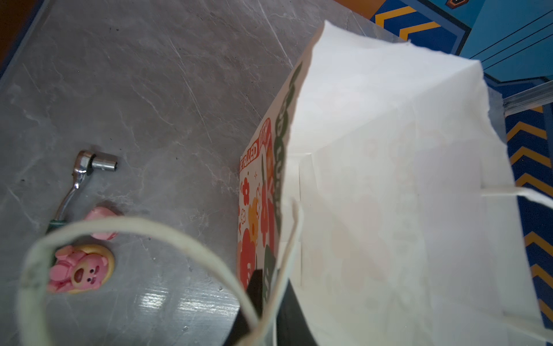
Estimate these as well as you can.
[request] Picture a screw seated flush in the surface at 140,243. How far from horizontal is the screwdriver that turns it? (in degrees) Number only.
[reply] 90
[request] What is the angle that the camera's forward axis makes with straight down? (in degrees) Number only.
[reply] 21
